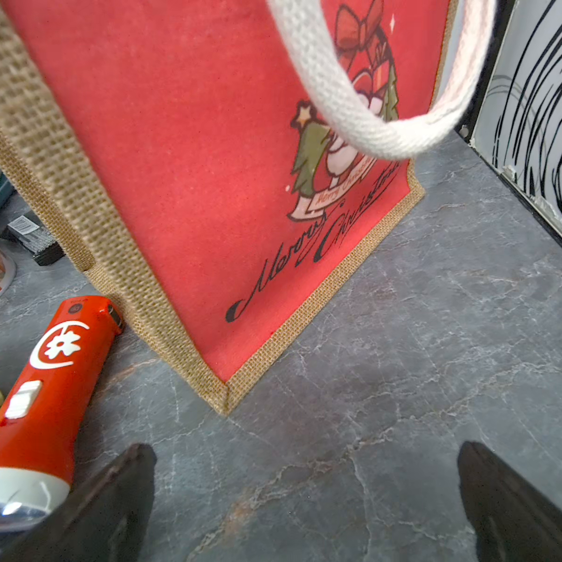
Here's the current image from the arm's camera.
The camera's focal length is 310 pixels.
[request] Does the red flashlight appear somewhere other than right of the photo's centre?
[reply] yes
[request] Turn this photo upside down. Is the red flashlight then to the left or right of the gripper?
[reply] right
